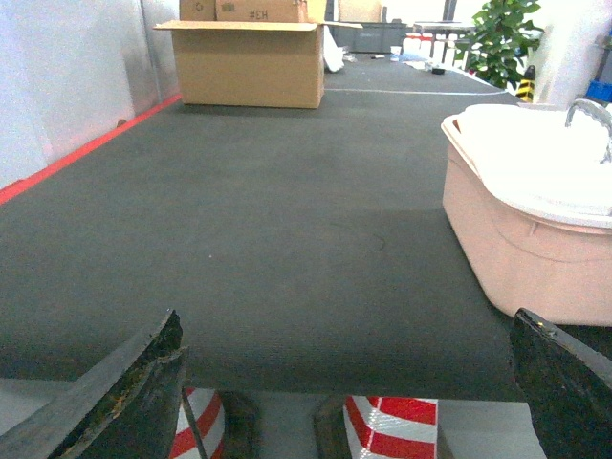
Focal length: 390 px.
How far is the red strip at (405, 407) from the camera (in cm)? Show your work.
Real size ~ 15.7 cm
Endpoints: (369, 399), (435, 414)
Apparent size = sqrt((435 - 369)**2 + (414 - 399)**2) = 68 px
Depth = focal length * real size / apparent size = 390 * 15.7 / 68 = 90.0 cm
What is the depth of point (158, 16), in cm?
130.3
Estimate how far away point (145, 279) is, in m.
0.476
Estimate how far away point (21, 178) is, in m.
0.755
